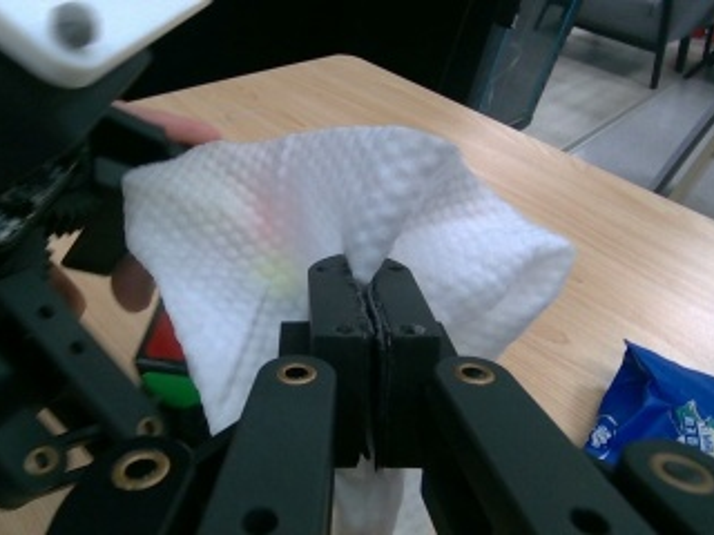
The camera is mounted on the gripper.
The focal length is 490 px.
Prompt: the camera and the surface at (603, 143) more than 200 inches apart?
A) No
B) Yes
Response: A) No

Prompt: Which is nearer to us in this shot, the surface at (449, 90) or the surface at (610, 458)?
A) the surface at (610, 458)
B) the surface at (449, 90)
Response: A) the surface at (610, 458)

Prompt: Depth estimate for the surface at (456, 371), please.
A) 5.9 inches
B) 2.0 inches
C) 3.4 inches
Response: C) 3.4 inches

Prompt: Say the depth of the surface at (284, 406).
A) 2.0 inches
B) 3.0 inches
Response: B) 3.0 inches

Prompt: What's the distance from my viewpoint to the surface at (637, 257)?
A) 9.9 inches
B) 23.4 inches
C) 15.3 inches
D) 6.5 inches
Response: C) 15.3 inches

